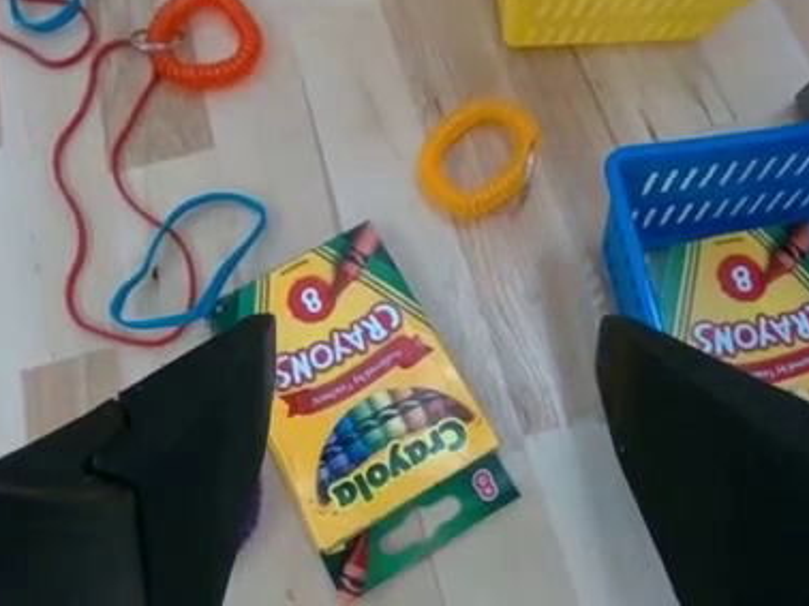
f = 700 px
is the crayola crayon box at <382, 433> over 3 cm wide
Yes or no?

yes

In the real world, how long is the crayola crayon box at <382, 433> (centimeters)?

11.4 cm

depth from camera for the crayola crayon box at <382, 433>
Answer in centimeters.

24.3 cm

